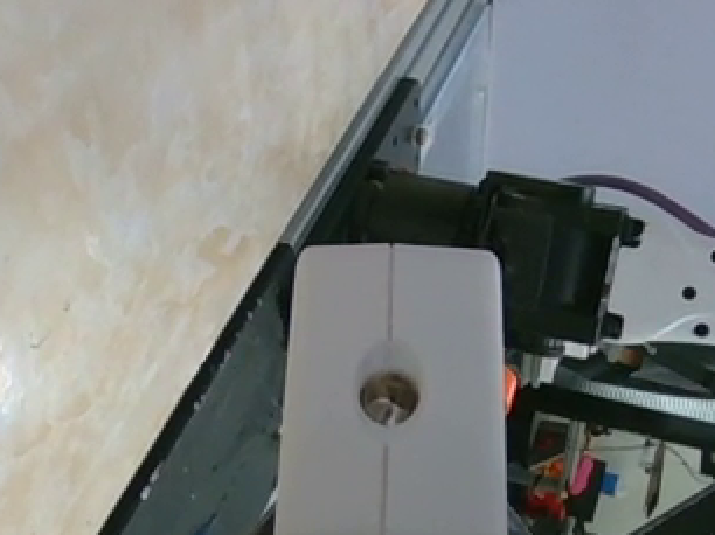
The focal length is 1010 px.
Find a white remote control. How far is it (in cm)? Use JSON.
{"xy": [391, 447], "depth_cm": 9.0}
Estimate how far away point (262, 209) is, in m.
0.445
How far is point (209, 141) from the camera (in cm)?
37.7
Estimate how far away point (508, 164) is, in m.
0.889
